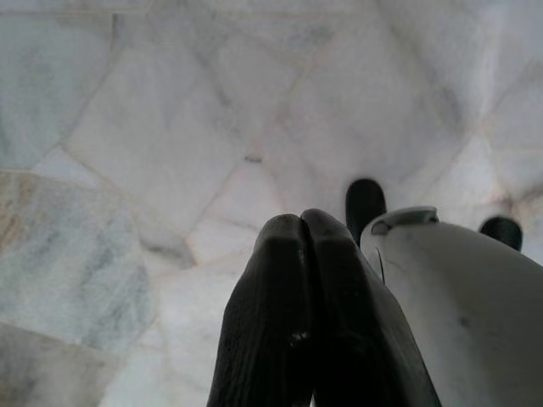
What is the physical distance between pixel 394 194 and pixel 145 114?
50.1 cm

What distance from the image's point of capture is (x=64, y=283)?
72.2cm

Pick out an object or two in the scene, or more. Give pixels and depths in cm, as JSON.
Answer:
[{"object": "pale stone floor", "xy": [170, 126], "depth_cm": 67.7}]

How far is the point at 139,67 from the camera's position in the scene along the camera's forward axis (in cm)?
67.6

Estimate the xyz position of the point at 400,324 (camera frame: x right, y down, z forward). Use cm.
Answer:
(2.3, 2.2, 6.3)

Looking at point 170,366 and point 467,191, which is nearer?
point 467,191

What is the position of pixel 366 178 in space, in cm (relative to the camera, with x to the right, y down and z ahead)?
(16.9, -4.3, 64.6)

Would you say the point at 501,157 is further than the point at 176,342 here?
No

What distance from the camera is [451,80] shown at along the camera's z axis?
624 millimetres

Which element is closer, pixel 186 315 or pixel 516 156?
pixel 516 156

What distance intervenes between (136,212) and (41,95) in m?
0.30

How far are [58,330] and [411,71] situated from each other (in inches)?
34.32

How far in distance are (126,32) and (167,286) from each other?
0.50 meters

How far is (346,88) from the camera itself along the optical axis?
0.64 metres

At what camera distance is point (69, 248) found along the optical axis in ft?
2.35

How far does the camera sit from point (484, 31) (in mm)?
616

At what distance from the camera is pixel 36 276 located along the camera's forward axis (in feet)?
2.38

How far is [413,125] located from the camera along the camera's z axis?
24.91 inches
